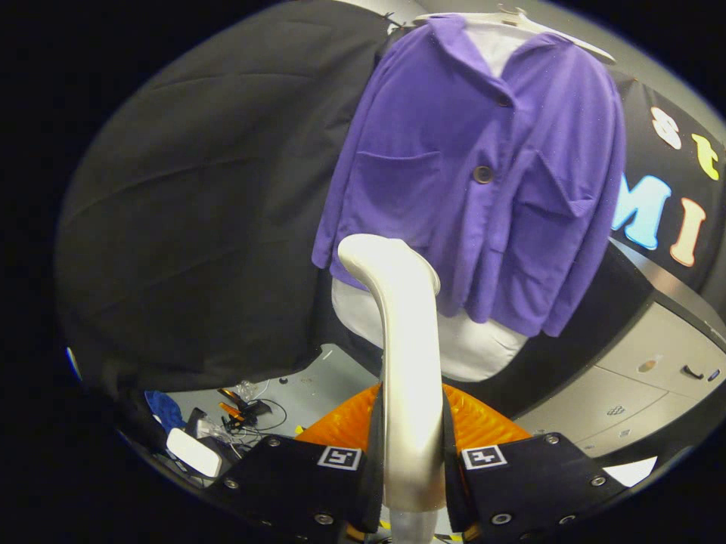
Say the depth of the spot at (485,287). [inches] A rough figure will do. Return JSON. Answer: {"answer_in": 10}
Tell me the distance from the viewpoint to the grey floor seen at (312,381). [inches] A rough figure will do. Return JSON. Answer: {"answer_in": 51}
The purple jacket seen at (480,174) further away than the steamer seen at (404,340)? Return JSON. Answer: {"answer": true}
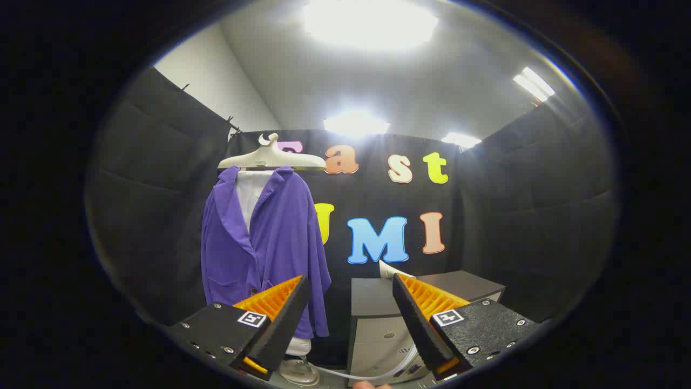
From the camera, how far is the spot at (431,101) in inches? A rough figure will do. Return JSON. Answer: {"answer_in": 84}
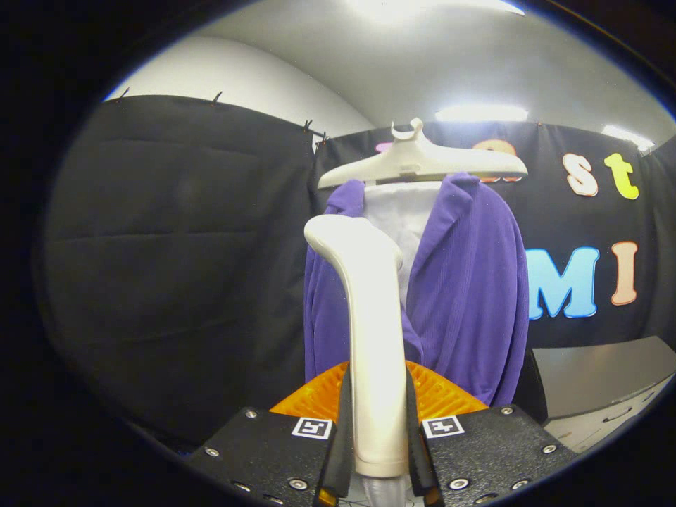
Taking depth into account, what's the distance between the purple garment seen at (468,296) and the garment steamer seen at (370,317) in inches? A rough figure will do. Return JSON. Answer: {"answer_in": 8}
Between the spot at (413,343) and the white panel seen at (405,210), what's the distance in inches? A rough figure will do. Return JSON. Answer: {"answer_in": 9}
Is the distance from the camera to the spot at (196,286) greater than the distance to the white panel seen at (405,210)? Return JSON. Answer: {"answer": true}
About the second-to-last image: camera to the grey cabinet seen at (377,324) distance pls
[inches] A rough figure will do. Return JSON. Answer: {"answer_in": 13}
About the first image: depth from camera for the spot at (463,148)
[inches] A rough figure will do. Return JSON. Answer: {"answer_in": 9}
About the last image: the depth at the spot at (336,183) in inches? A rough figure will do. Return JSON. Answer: {"answer_in": 17}
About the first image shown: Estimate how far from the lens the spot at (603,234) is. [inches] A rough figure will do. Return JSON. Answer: {"answer_in": 8}
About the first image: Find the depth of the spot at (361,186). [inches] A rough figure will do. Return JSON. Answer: {"answer_in": 12}
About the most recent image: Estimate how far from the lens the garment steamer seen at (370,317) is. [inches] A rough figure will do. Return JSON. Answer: {"answer_in": 5}
